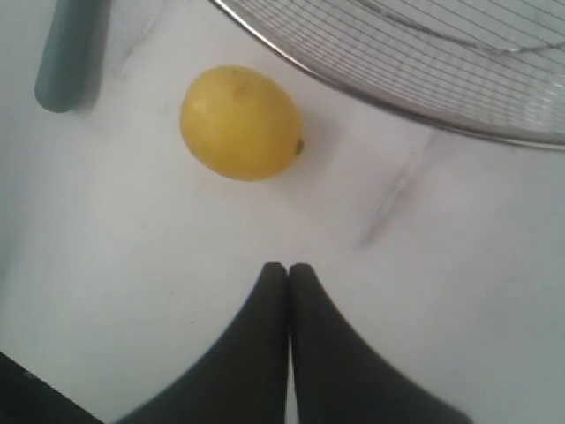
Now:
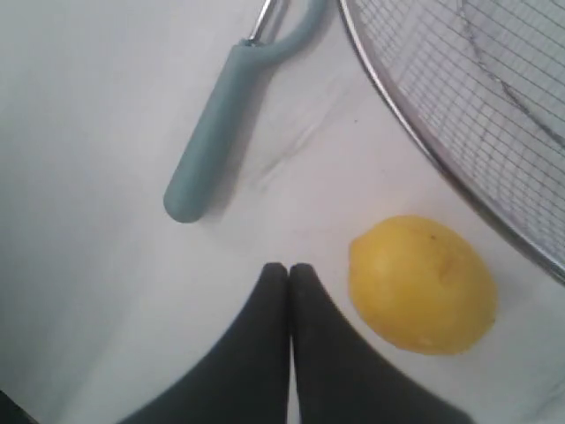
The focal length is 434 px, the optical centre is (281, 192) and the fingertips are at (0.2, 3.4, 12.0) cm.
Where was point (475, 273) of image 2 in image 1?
[271, 96]
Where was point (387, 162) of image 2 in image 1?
[217, 35]
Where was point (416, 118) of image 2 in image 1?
out of view
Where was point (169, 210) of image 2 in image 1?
[40, 101]
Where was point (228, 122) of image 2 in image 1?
[81, 14]
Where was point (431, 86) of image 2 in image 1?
out of view
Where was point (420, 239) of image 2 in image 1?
[225, 76]
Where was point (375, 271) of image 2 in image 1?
[195, 109]
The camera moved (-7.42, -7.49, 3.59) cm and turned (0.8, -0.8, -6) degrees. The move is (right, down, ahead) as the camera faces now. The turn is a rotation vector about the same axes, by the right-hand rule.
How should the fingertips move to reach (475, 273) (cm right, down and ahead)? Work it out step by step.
Match in image 1: (271, 96)
Lens distortion: small
Corrected for the turn = (271, 96) rotated by (-0.8, 0.8, 6) degrees = (287, 102)
Disparity in x = 287 - 475 = -188 px
Pixels from centre = 287 - 281 = 6 px
Depth = (focal length * move right - pixels from centre * move ahead) / disparity = (434 * (-7.42) - 6 * 3.59) / (-188) = (-3220.28 - 21.54) / (-188) = -3241.82 / (-188) = 17.2 cm
Right of the camera = (x - centre x) * depth / focal length = (475 - 281) * 17.2 / 434 = 7.7 cm
Down from the camera = (y - centre y) * depth / focal length = (273 - 192) * 17.2 / 434 = 3.2 cm
Offset = (right, down, depth) - fingertips = (7.7, 3.2, 17.2) - (0.2, 3.4, 12.0) = (7.5, -0.2, 5.2) cm
Between the fingers? no
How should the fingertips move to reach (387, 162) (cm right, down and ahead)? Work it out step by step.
Match in image 1: (217, 35)
Lens distortion: small
Corrected for the turn = (217, 35) rotated by (-0.8, 0.8, 6) degrees = (240, 37)
Disparity in x = 240 - 387 = -147 px
Pixels from centre = 240 - 281 = -41 px
Depth = (focal length * move right - pixels from centre * move ahead) / disparity = (434 * (-7.42) - (-41) * 3.59) / (-147) = (-3220.28 - (-147.19)) / (-147) = -3073.09 / (-147) = 20.9 cm
Right of the camera = (x - centre x) * depth / focal length = (387 - 281) * 20.9 / 434 = 5.1 cm
Down from the camera = (y - centre y) * depth / focal length = (162 - 192) * 20.9 / 434 = -1.4 cm
Offset = (right, down, depth) - fingertips = (5.1, -1.4, 20.9) - (0.2, 3.4, 12.0) = (4.9, -4.8, 8.9) cm
Between the fingers? no
